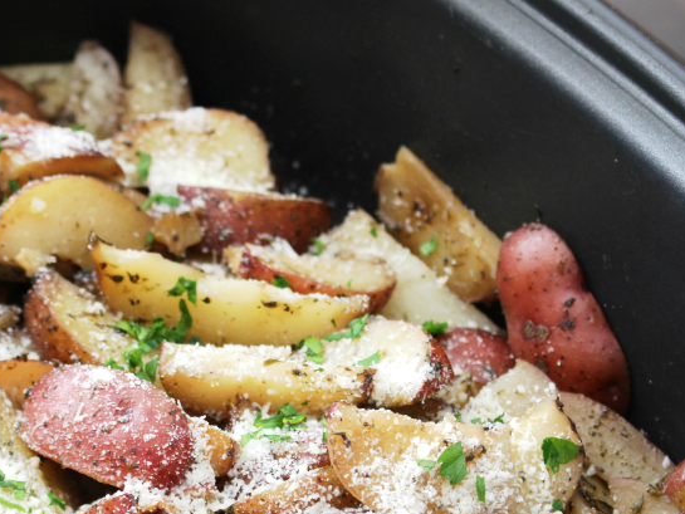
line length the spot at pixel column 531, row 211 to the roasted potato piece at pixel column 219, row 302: 88mm.
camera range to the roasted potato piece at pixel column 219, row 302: 324mm.
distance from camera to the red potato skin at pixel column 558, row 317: 331mm.
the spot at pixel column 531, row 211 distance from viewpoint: 347mm.
